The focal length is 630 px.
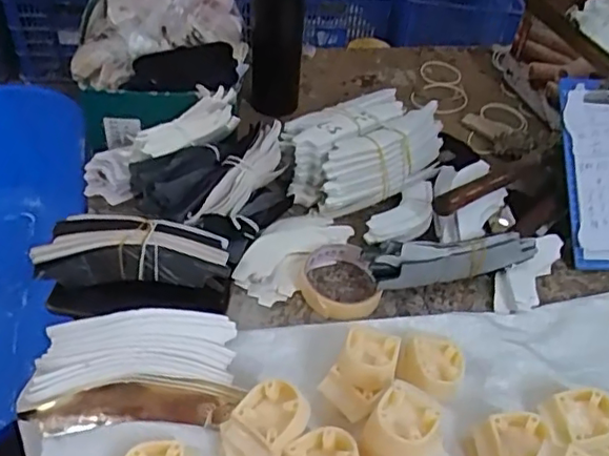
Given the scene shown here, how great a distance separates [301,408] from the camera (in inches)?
18.71

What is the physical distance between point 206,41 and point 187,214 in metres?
0.205

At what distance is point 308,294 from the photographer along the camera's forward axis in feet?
2.064

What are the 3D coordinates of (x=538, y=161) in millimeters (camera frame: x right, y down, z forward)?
(289, -83, 766)

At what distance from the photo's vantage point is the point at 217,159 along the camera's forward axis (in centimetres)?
69.5

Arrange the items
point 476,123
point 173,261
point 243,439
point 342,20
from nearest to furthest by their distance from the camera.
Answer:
point 243,439 → point 173,261 → point 476,123 → point 342,20

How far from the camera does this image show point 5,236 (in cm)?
98.9

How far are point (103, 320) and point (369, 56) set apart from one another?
2.062 feet

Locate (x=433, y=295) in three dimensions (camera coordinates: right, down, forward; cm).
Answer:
(13.7, 7.2, 66.0)

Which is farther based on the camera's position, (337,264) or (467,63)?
(467,63)

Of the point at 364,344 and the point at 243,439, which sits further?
the point at 364,344

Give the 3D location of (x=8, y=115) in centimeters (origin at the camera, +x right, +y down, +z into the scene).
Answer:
(-45.9, -17.6, 99.6)

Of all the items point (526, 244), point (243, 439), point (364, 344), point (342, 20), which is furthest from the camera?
point (342, 20)

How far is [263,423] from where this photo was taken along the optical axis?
489 millimetres

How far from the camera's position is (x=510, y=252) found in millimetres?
653

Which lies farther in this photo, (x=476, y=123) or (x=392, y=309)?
(x=476, y=123)

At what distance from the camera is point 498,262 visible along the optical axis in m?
0.652

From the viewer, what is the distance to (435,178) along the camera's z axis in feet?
2.579

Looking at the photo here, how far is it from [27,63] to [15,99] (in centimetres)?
112.4

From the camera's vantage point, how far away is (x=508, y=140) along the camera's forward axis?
839mm

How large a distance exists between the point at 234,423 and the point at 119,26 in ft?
1.540

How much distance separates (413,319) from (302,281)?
11.9 centimetres

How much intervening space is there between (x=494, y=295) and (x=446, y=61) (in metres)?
0.481
